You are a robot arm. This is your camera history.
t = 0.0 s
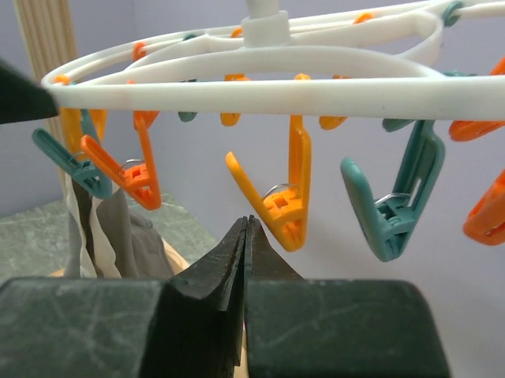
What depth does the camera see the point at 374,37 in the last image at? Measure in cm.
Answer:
~15.0 centimetres
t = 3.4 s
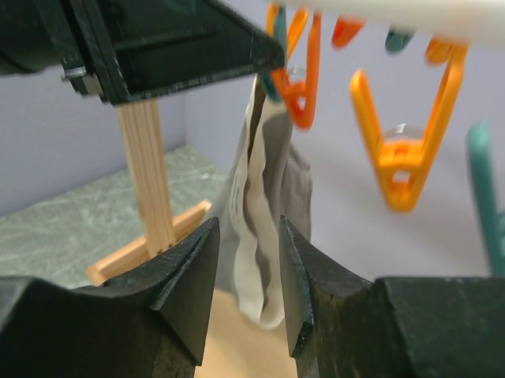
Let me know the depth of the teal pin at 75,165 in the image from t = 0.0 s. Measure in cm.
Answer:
~18.5 centimetres
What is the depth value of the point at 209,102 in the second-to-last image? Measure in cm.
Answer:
~11.8 centimetres
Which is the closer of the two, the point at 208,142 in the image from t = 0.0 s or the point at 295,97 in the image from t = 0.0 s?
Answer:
the point at 295,97 in the image from t = 0.0 s
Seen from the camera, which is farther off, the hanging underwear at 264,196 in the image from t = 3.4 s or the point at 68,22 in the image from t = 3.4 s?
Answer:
the hanging underwear at 264,196 in the image from t = 3.4 s
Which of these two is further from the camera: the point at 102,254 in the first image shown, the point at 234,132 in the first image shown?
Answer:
the point at 234,132 in the first image shown
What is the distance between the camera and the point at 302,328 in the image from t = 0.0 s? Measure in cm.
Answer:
~3.1 centimetres
